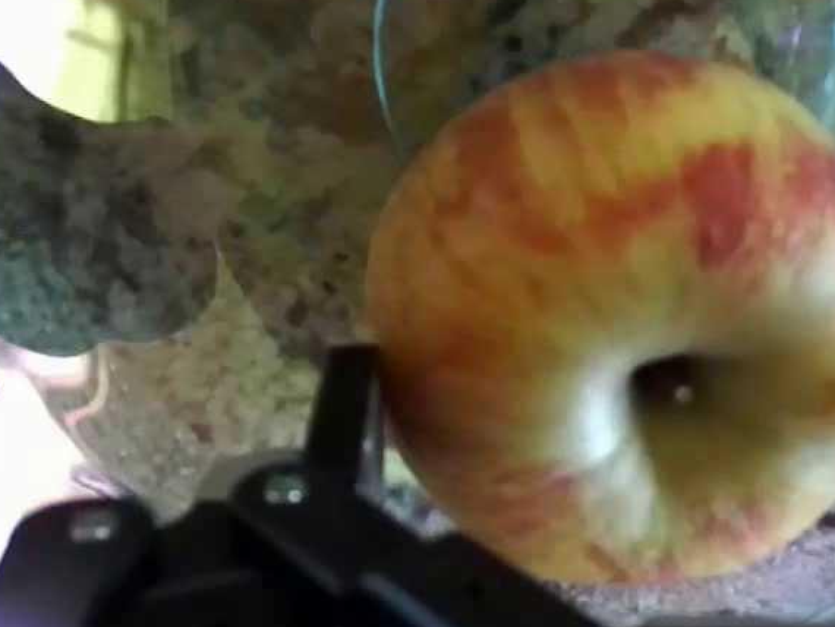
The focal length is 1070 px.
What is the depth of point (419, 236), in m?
0.14
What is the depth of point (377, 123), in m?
0.20
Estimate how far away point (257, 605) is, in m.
0.11
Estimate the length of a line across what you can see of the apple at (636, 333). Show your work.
Real size ≈ 7.5 cm
Edge pixels: (620, 51), (651, 581)
Apparent size = √((651 − 620)² + (581 − 51)²) = 531 px
